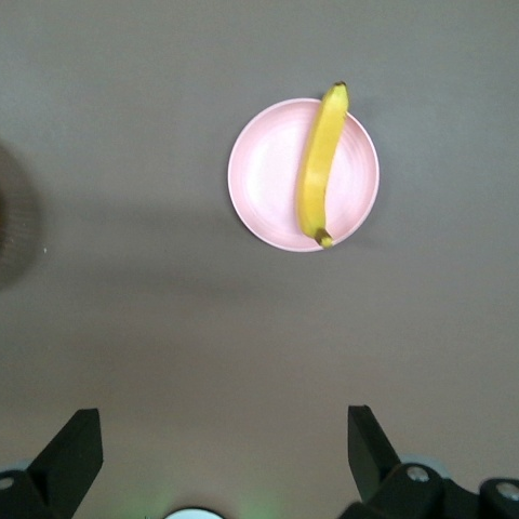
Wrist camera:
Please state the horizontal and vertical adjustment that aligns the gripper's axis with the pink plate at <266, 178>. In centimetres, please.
It's 3.4 cm right and 12.3 cm up in the gripper's frame.
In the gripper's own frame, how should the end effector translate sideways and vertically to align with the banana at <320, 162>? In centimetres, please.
The sideways and vertical offset from the gripper's axis to the banana at <320, 162> is 9.8 cm right and 13.9 cm up.
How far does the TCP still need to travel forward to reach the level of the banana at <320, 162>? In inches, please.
14.4 in in the pointing direction.
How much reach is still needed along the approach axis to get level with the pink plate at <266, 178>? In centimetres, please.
It's 41.8 cm.
